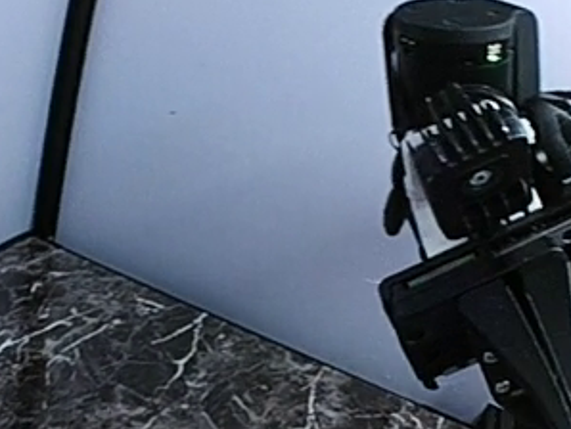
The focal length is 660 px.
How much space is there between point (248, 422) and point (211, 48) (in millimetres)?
479

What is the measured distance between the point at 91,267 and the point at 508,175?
769 mm

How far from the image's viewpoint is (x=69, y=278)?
33.49 inches

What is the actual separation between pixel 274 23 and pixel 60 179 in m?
0.41

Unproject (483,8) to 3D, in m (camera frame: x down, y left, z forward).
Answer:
(-0.102, -0.097, 0.305)

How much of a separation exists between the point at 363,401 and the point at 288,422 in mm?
121

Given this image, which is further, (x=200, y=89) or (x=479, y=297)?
(x=200, y=89)

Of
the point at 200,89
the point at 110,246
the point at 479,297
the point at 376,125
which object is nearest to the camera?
the point at 479,297

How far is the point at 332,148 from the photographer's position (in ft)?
2.74

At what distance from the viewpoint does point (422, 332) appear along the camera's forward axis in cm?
25.8

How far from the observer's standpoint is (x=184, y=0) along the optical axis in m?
0.85

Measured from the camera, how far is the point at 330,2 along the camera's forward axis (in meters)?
0.79

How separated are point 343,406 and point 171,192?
387mm

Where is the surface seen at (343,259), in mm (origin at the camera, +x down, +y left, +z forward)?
(59, -77, 867)

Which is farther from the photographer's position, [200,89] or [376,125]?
[200,89]

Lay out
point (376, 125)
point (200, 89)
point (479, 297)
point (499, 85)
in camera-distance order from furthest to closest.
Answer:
point (200, 89) > point (376, 125) > point (499, 85) > point (479, 297)

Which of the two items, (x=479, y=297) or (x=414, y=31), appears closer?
(x=479, y=297)

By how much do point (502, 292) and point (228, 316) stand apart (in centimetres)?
74.0

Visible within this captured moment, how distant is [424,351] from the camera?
0.27m

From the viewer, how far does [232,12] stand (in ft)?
2.73

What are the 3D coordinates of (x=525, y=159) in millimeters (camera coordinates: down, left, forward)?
(-19, -80, 209)

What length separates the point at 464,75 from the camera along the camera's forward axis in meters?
0.28

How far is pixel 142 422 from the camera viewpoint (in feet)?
2.09
